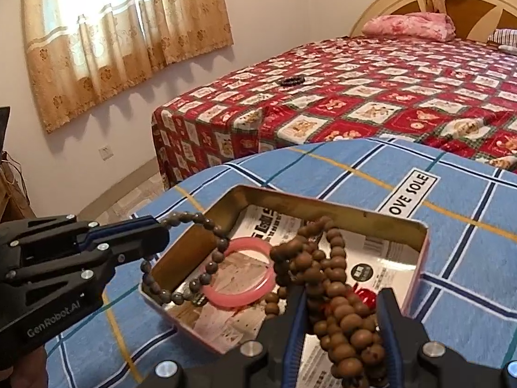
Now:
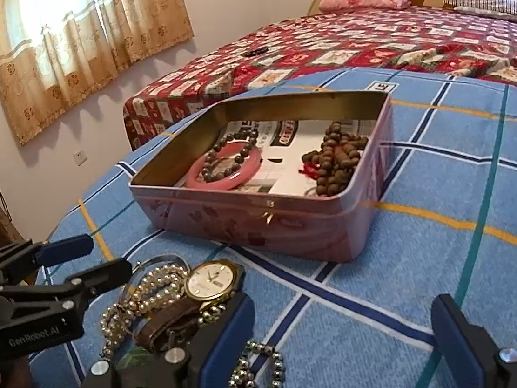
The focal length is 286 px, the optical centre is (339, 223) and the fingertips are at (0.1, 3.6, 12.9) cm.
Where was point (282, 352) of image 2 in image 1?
out of view
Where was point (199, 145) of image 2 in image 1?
[216, 229]
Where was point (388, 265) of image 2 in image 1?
out of view
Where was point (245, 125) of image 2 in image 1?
[266, 213]
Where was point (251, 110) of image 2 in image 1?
[274, 199]
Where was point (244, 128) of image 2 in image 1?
[265, 217]
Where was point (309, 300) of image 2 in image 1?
out of view
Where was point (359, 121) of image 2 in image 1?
[390, 243]
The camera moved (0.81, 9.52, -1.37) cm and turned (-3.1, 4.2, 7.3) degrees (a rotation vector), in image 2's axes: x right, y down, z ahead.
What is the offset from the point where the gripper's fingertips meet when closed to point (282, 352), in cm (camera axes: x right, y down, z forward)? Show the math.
Same point in image 1: out of view, so can't triangulate
Estimated depth ≈ 13.1 cm
Right of the camera ≈ -2.9 cm
Down from the camera ≈ 6.5 cm
From the fingertips = (right, down, depth) − fingertips = (-2.9, 6.5, 13.1) − (0.1, 3.6, 12.9) = (-3.0, 2.9, 0.2) cm
Would closing now pinch that exact spot? no
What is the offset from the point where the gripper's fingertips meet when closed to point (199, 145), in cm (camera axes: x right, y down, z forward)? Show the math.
Same point in image 1: (216, 229)
Lens distortion: too large to triangulate
Estimated depth ≈ 27.3 cm
Right of the camera ≈ -15.1 cm
Down from the camera ≈ -8.4 cm
From the fingertips = (right, down, depth) − fingertips = (-15.1, -8.4, 27.3) − (0.1, 3.6, 12.9) = (-15.2, -12.0, 14.4) cm
Would closing now pinch that exact spot? no
